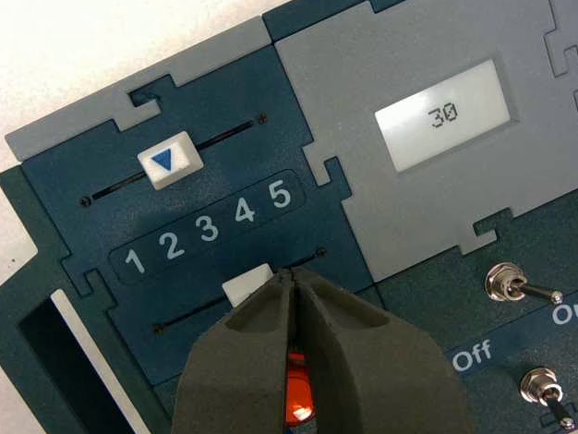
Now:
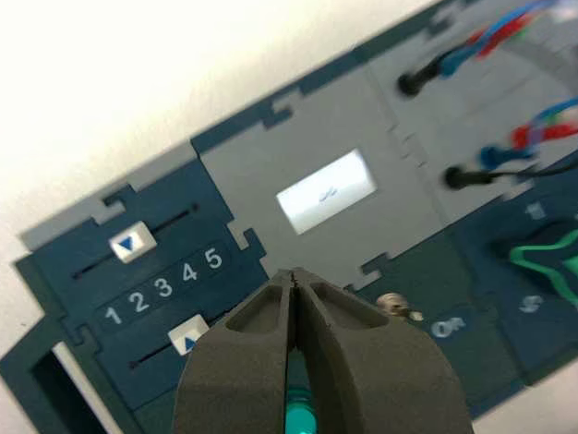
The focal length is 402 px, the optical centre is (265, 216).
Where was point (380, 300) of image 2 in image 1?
[495, 270]
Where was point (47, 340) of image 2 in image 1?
[42, 286]
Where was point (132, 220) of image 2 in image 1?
[170, 128]
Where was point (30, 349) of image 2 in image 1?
[19, 297]
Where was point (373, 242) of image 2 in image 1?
[495, 192]
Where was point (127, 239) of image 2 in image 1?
[166, 153]
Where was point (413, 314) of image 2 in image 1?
[533, 292]
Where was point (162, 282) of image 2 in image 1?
[205, 220]
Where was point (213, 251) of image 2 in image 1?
[280, 184]
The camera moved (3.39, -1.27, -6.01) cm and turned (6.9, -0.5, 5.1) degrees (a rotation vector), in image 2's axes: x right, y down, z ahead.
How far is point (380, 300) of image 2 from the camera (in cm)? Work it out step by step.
Same point in image 1: (495, 270)
Lens distortion: small
With the camera's turn undone = (495, 270) rotated by (-6.9, 0.5, -5.1) degrees = (511, 299)
Parallax in x = 511 - 380 = 131 px
Pixels from centre = 511 - 265 = 246 px
Depth = (focal length * move right - pixels from centre * move ahead) / parallax = (402 * 3.39 - 246 * (-6.01)) / 131 = (1362.78 - (-1478.46)) / 131 = 2841.24 / 131 = 21.7 cm
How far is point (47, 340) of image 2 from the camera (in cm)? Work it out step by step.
Same point in image 1: (42, 286)
Lens distortion: small
With the camera's turn undone = (42, 286) rotated by (-6.9, 0.5, -5.1) degrees = (49, 357)
Parallax in y = 357 - 340 = 17 px
Pixels from centre = 357 - 216 = 141 px
Depth = (focal length * move down - pixels from centre * move ahead) / parallax = (402 * (-1.27) - 141 * (-6.01)) / 17 = (-510.54 - (-847.41)) / 17 = 336.87 / 17 = 19.8 cm
